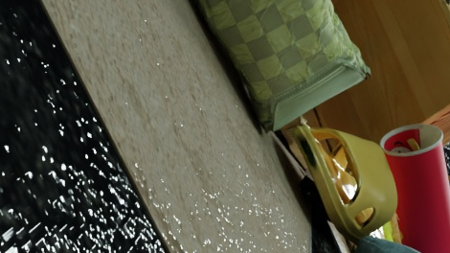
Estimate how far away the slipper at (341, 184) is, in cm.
95.2
